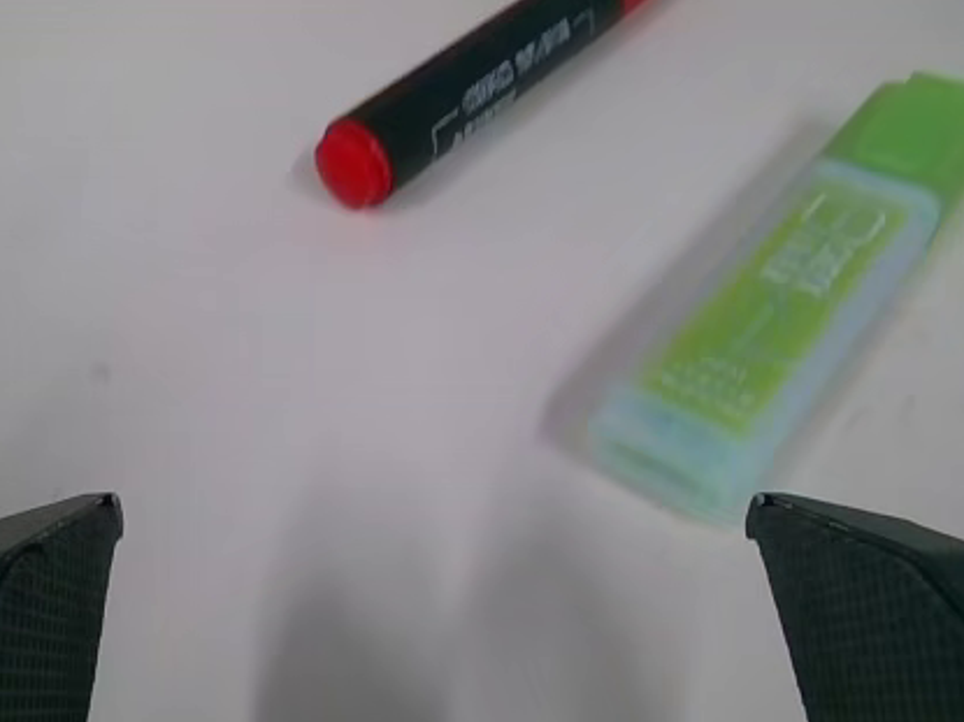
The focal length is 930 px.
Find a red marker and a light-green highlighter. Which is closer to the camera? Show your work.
Red marker: at (428, 110), depth ≈ 19.1 cm
Light-green highlighter: at (693, 428), depth ≈ 14.1 cm
Comparison: 14.1 < 19.1
Answer: light-green highlighter
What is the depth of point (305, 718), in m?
0.127
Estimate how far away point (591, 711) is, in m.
0.126
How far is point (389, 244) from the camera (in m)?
0.184
